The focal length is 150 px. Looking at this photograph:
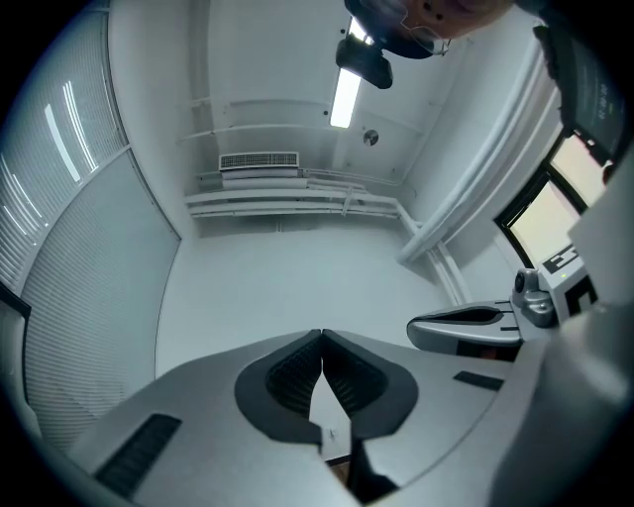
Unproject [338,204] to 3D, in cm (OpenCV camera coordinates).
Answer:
(24.9, -66.3, 189.2)

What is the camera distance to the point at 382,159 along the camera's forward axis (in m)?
1.995

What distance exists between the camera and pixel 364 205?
1992mm

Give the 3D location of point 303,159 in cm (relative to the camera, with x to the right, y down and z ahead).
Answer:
(-22.4, -136.5, 192.7)

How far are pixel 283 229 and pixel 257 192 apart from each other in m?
0.610

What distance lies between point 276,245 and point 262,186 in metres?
0.717

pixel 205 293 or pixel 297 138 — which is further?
pixel 297 138

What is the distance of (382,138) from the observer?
5.657 feet

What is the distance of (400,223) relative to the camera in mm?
2596

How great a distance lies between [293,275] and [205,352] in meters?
1.148

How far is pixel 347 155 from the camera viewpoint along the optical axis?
1915mm

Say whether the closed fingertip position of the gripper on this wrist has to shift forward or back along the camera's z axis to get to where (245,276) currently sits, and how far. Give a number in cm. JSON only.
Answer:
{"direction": "forward", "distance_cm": 139.1}

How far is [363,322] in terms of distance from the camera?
1422mm

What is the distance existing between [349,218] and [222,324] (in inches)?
87.52

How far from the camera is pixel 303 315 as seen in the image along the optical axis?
4.522ft

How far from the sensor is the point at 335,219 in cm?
230.2

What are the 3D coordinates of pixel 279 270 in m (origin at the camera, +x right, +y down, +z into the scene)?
(-0.435, 0.176, 1.616)

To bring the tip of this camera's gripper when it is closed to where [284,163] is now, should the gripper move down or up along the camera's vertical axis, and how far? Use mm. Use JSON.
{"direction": "up", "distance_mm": 1042}

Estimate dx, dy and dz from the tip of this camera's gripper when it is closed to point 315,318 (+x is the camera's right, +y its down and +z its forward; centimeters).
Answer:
(-4.4, 56.0, 126.9)

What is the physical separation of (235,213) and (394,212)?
7.317 feet

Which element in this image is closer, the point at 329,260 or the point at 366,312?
the point at 366,312

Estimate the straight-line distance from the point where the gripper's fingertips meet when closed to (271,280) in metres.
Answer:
1.528

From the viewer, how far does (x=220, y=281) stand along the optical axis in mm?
1411

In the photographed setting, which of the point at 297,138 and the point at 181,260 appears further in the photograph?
the point at 297,138

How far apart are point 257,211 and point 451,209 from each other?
217.7cm
